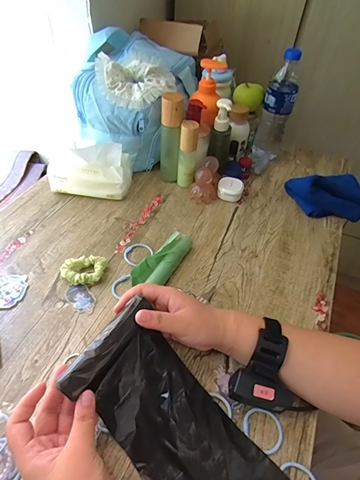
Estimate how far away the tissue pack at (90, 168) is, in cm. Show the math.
Edges: (47, 165), (132, 173)
True size ≈ 16.8 cm
Apparent size = √((132 - 47)² + (173 - 165)²) = 85 px
Focal length ≈ 320 px
Distance = focal length × true size / apparent size = 320 × 16.8 / 85 = 63.2 cm
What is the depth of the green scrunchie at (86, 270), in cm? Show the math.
Edges: (59, 269), (105, 271)
True size ≈ 7.2 cm
Apparent size = √((105 - 59)² + (271 - 269)²) = 46 px
Distance = focal length × true size / apparent size = 320 × 7.2 / 46 = 50.1 cm
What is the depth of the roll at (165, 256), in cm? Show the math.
Edges: (131, 286), (189, 237)
True size ≈ 12.1 cm
Apparent size = √((189 - 131)² + (286 - 237)²) = 76 px
Distance = focal length × true size / apparent size = 320 × 12.1 / 76 = 50.9 cm
